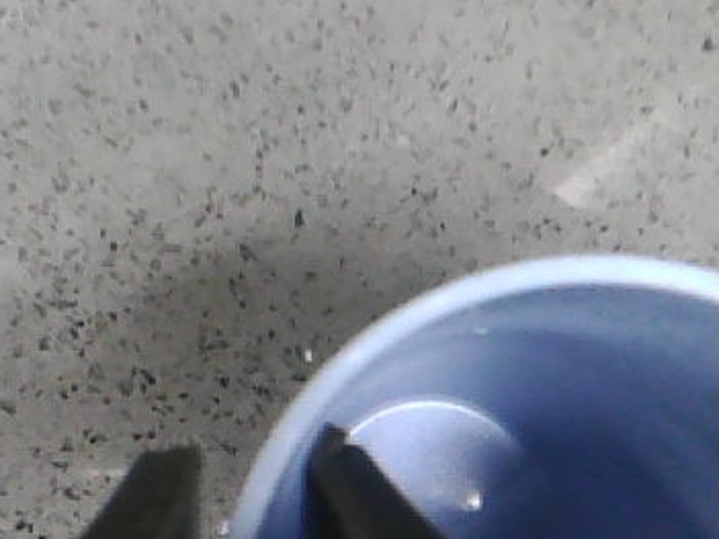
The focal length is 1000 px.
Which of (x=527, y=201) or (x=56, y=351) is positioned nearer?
(x=56, y=351)

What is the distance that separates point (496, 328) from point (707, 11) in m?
0.113

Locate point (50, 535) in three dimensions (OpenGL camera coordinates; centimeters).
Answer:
(-6.0, -5.2, -18.9)

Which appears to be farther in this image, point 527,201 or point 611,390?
point 527,201

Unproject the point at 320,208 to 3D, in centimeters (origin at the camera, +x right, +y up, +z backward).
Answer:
(-0.8, 1.3, -20.9)

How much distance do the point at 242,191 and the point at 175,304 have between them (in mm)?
27

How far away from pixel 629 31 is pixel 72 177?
0.124 meters

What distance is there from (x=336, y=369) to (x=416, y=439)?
0.272ft

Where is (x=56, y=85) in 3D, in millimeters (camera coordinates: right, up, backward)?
(-63, 38, -204)

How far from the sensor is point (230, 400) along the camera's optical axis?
0.199 meters

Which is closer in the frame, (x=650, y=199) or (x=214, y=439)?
(x=214, y=439)

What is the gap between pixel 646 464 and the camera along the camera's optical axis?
0.533ft

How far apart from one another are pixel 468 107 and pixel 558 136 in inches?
0.79

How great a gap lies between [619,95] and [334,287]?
0.075 m

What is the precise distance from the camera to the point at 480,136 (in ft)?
0.714

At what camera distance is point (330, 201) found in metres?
0.210

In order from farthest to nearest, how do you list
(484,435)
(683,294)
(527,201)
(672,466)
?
(527,201) → (484,435) → (672,466) → (683,294)

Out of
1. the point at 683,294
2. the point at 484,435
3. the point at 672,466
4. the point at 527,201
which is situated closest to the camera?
the point at 683,294

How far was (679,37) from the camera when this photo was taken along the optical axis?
0.750ft

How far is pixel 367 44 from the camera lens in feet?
0.713

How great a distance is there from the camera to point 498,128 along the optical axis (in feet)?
0.717

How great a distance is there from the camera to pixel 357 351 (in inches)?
4.54

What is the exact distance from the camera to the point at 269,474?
0.354 ft
